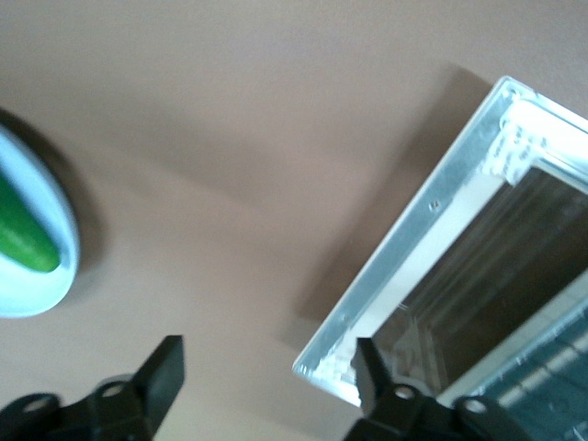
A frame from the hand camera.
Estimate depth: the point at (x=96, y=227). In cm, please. 32.9 centimetres
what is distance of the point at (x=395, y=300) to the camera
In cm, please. 28.1 centimetres
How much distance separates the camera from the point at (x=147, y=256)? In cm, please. 33.8 centimetres
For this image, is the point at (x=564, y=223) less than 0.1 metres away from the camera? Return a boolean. False
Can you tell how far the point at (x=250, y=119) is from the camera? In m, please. 0.264 metres
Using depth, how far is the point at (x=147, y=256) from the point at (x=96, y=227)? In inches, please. 2.1 inches
